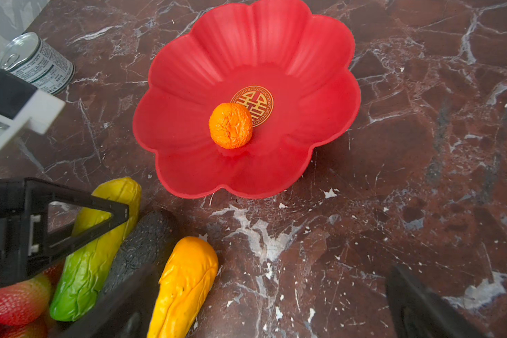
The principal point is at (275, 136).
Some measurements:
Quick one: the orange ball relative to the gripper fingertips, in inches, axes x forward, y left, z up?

(5.9, 1.5, 2.6)

